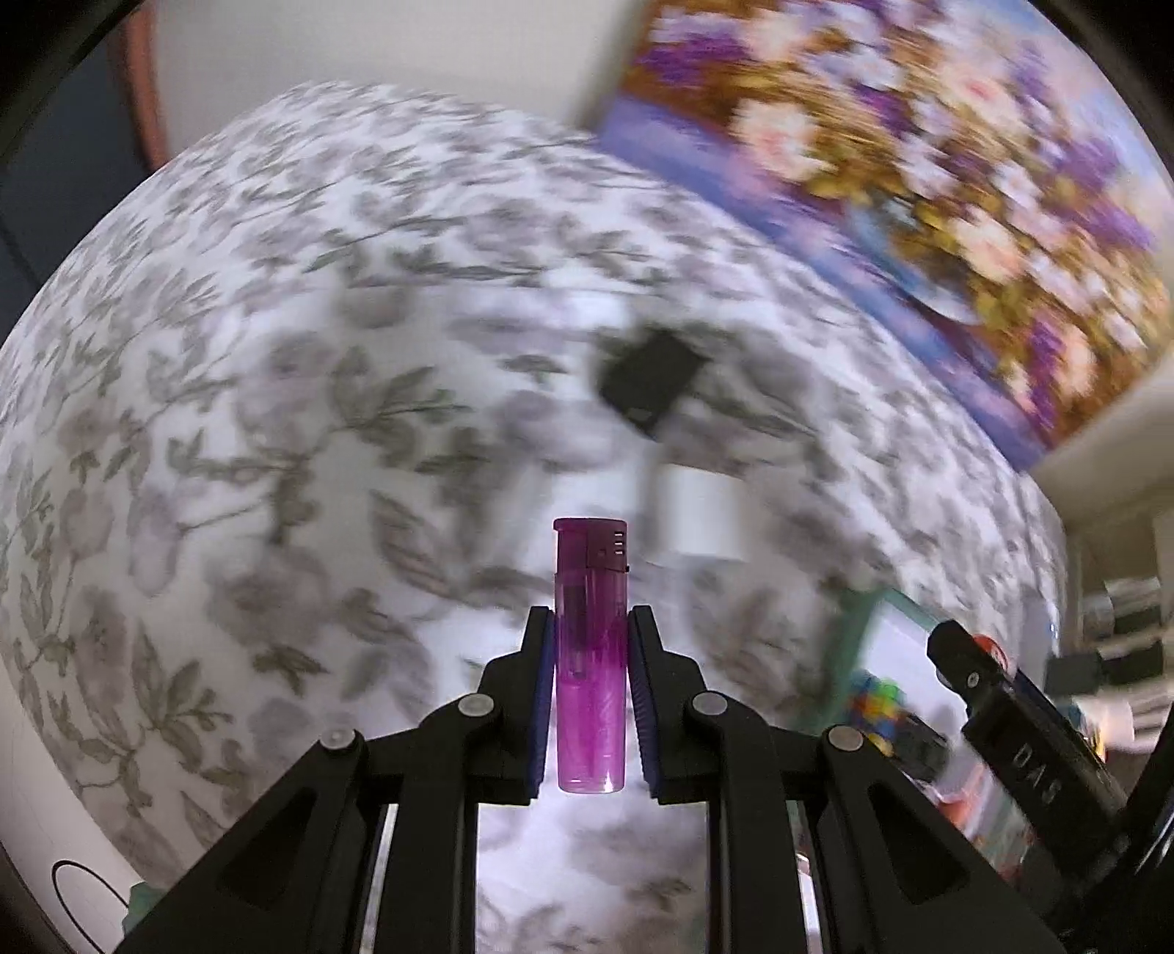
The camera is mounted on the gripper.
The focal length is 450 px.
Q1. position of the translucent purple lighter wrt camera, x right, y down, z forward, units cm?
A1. [0.2, 3.8, 11.6]

